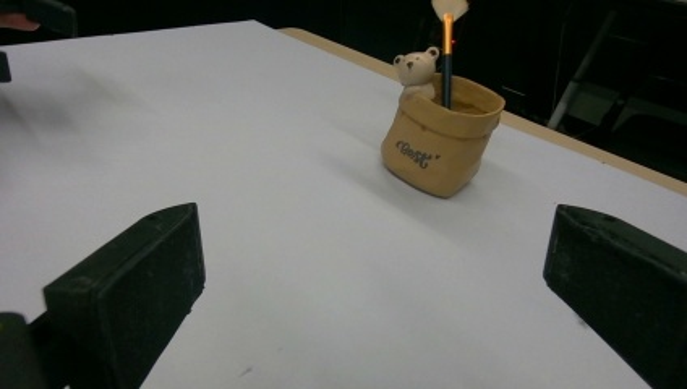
How much more remote from the camera is the surface at column 175, row 44 than the surface at column 566, row 164 (centimetres)? Just the number.
15.1
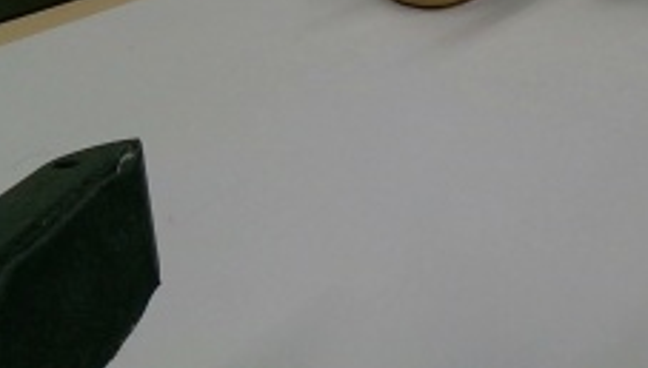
How much more remote from the camera is the surface at column 538, row 75 than the surface at column 589, row 169 (centimetres)? Just the number.
6.3
